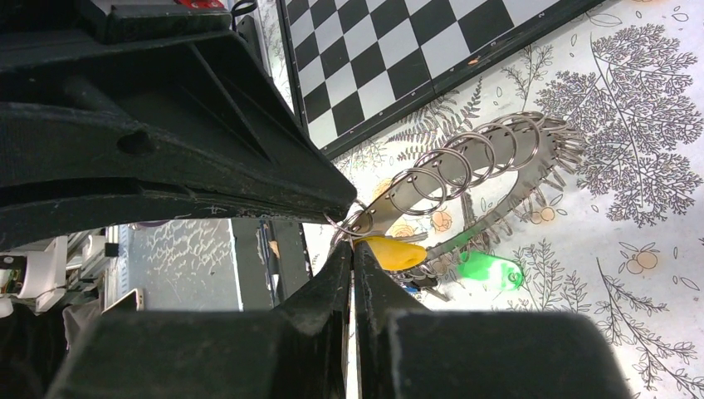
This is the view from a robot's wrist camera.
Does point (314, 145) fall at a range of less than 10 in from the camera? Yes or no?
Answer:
Yes.
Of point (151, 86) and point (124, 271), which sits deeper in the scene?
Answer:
Point (124, 271).
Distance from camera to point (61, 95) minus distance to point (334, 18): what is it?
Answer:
-11.8 in.
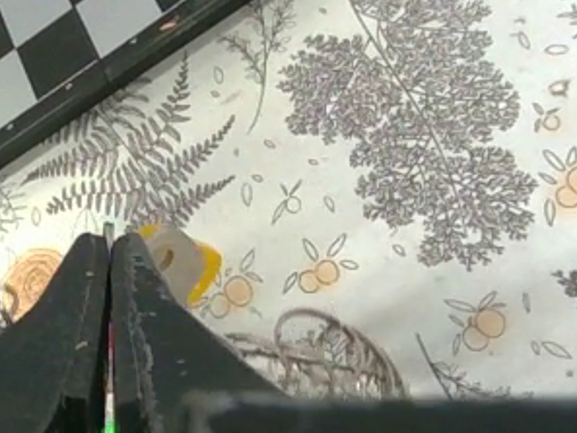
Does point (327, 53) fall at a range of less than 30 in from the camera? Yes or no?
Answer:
Yes.
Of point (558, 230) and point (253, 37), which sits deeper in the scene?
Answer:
Point (253, 37).
